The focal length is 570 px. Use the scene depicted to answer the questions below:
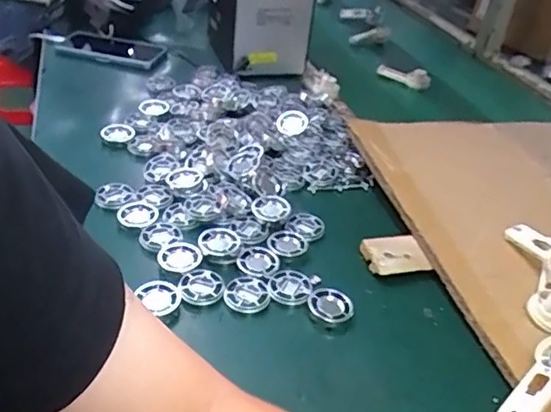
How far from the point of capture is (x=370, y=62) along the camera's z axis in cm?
103.7

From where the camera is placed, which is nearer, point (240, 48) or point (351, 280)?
point (351, 280)

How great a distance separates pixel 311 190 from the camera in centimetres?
64.9

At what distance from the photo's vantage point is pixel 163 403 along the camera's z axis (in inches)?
11.03

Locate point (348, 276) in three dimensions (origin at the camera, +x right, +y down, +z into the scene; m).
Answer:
(0.068, 0.066, 0.532)

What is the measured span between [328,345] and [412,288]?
100 millimetres

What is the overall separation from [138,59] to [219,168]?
0.344 meters

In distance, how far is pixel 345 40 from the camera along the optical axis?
1.170m

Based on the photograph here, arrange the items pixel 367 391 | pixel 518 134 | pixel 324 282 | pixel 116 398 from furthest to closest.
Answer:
pixel 518 134 > pixel 324 282 > pixel 367 391 > pixel 116 398

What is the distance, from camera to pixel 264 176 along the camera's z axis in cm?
62.9

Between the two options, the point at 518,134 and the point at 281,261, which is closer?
the point at 281,261

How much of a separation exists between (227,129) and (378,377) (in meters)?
0.361

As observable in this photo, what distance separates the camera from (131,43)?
95.1 cm

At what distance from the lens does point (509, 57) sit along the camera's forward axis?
1.190 m

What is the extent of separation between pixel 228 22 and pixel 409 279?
544mm

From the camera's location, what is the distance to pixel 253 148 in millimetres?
665

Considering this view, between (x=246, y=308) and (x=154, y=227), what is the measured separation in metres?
0.136

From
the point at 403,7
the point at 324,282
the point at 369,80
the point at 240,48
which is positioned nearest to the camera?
the point at 324,282

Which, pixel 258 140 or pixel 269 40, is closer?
pixel 258 140

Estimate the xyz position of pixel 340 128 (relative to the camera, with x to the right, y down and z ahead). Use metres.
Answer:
(0.086, -0.102, 0.743)

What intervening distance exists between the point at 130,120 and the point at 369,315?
41.6cm

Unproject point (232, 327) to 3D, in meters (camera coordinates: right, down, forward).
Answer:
(-0.037, 0.104, 0.483)

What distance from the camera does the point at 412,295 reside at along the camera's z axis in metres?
0.516
